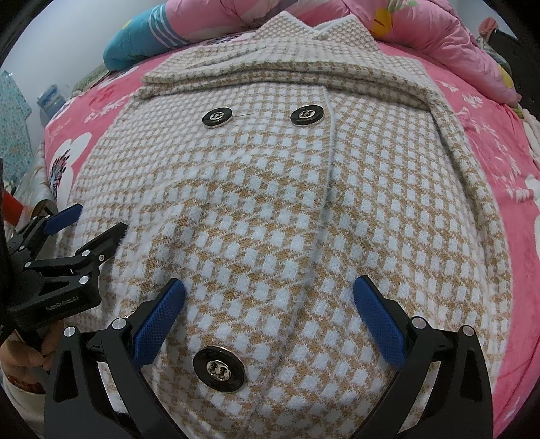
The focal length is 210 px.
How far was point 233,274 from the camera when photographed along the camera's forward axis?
0.324 feet

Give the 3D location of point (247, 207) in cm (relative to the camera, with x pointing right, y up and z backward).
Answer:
(-1.2, 0.9, -11.5)

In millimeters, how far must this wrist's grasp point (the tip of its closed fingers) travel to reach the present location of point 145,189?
115

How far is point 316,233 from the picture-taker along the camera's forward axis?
0.101m

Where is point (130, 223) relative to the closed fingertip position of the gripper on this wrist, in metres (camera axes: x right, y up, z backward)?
(-0.102, 0.036, 0.000)

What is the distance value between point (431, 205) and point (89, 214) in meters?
0.285

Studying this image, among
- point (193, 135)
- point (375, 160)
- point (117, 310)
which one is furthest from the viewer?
point (193, 135)

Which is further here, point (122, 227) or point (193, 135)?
point (193, 135)

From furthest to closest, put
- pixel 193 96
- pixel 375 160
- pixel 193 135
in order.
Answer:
pixel 193 96 > pixel 193 135 > pixel 375 160

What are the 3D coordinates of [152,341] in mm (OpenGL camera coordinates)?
(-47, -48, -65)

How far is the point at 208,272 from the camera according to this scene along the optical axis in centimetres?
10.1

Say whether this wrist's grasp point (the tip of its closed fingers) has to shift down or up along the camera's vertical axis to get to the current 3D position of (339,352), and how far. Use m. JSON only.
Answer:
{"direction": "down", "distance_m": 0.025}

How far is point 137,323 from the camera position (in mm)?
64

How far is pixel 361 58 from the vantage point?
177mm

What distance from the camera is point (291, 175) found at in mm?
118

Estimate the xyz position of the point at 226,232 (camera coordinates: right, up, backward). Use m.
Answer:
(-0.022, -0.005, -0.110)

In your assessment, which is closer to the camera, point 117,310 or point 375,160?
point 117,310

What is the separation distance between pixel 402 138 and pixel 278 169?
113 mm

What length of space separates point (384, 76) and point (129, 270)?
0.278 meters

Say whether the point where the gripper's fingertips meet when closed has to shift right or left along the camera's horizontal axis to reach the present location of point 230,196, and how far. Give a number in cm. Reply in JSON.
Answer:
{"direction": "left", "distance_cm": 2.3}

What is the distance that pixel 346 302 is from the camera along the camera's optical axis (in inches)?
3.59

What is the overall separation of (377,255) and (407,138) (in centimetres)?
11.4

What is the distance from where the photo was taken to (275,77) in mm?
178

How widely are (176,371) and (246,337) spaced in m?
0.049

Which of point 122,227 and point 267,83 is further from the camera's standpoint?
point 267,83

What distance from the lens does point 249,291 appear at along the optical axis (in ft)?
0.307

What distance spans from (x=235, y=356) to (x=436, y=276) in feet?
0.371
